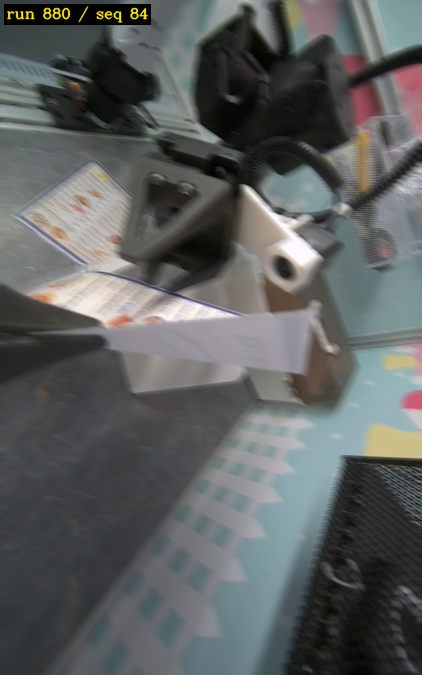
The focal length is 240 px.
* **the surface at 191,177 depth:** 16.4cm.
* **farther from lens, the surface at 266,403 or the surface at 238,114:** The surface at 266,403.
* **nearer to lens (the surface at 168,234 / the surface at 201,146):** The surface at 168,234.
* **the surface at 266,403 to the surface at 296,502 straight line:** 29.6cm.
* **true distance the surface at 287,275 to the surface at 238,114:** 16.5cm.
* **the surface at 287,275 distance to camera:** 18.8cm.
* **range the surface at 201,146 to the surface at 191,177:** 3.3cm.
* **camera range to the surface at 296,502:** 41.3cm.
